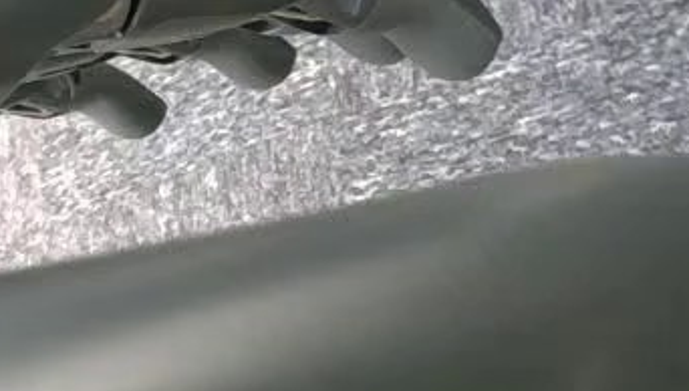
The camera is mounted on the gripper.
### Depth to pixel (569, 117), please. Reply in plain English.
The depth of pixel (569, 117) is 685 mm.

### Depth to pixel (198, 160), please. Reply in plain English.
The depth of pixel (198, 160) is 854 mm.

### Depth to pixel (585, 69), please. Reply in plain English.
The depth of pixel (585, 69) is 684 mm.

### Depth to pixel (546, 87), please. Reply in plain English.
The depth of pixel (546, 87) is 696 mm.

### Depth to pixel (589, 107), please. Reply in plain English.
The depth of pixel (589, 107) is 678 mm.

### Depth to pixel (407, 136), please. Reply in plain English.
The depth of pixel (407, 136) is 747 mm.

